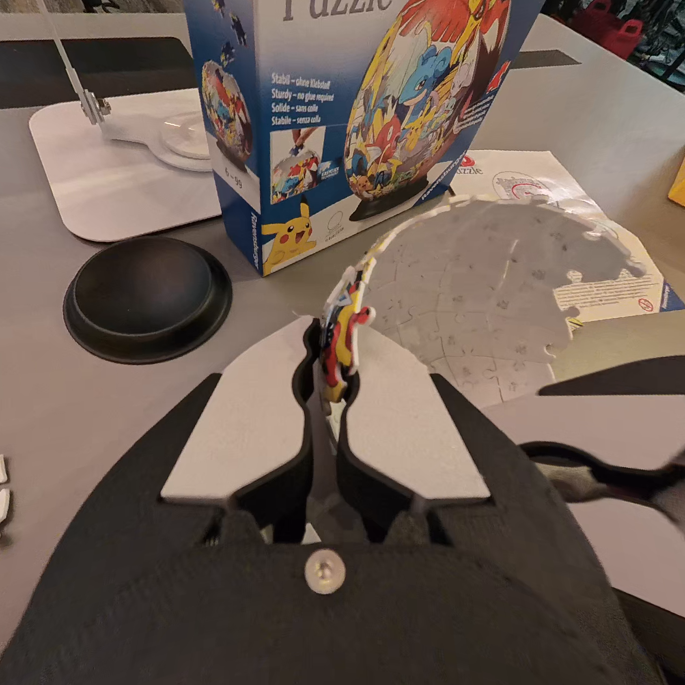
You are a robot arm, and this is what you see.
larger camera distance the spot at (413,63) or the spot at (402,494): the spot at (413,63)
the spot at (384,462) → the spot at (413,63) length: 18.9 cm
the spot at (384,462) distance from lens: 7.0 cm
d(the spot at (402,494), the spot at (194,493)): 4.0 cm
